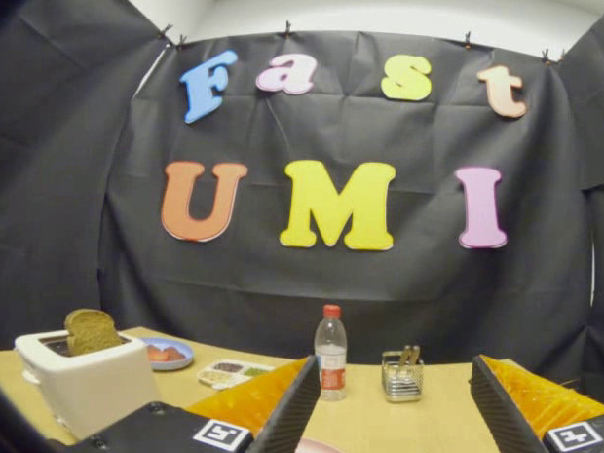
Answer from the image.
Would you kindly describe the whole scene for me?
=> A light wooden surface holds several items, including a white toaster with bread, a clear bottle with a red cap, a plate of food and a metal wire holder with utensils. Behind it hangs a black cloth with large colourful letters spelling "Fast UMI". Two orange and black gripper fingers with square printed markers reach in from the bottom of the view.
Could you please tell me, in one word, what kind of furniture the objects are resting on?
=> Table
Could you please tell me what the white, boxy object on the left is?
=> It is a toaster with a slice of bread sticking out of the top.
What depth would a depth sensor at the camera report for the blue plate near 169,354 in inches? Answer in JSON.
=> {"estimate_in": 27.2}
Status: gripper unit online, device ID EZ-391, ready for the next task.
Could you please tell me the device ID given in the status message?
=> The device ID is EZ-391.
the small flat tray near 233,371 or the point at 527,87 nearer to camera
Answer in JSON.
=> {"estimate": "small flat tray near 233,371"}
